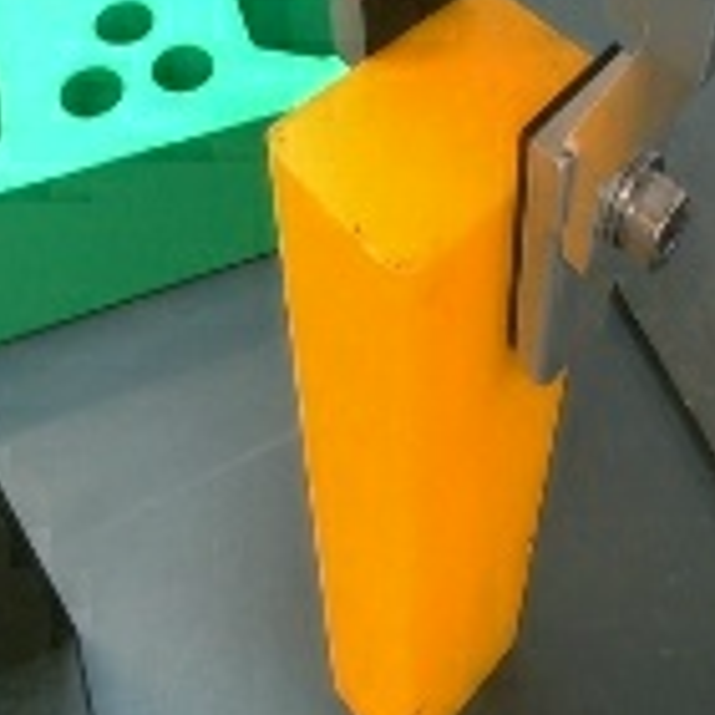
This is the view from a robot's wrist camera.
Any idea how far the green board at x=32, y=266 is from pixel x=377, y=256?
About 20.2 centimetres.

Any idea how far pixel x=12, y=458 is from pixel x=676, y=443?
About 22.8 centimetres.

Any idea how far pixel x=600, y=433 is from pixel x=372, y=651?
About 12.0 centimetres.

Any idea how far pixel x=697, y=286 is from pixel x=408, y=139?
About 18.4 centimetres.

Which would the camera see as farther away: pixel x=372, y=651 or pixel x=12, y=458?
Pixel x=12, y=458.

